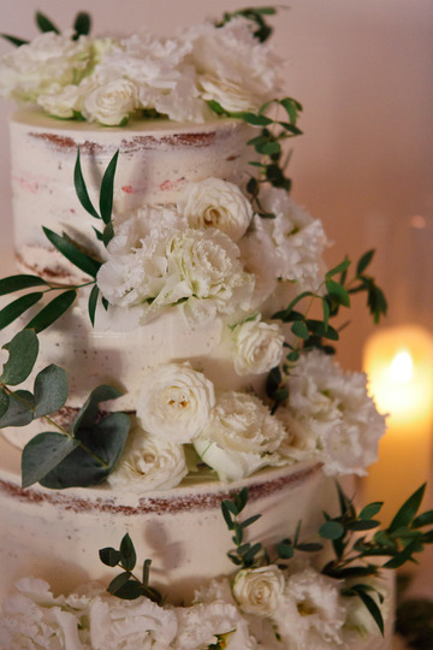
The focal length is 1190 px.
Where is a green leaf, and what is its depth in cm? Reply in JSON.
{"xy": [92, 454], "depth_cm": 69.6}
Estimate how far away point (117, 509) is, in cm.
71.1
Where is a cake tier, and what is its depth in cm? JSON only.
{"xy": [136, 173], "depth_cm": 70.4}
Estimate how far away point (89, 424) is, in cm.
71.0
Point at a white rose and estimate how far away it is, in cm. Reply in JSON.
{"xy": [239, 436], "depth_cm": 68.8}
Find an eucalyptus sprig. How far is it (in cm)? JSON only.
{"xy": [126, 574], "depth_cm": 69.3}
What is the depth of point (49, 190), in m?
0.721
